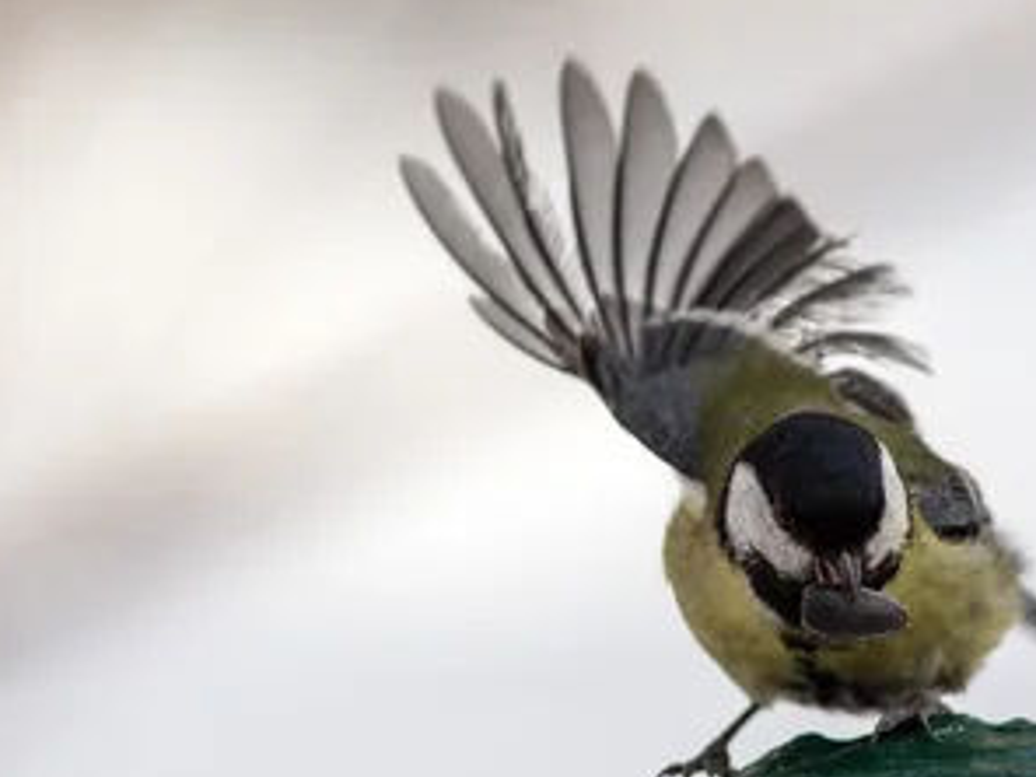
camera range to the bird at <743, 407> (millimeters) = 683
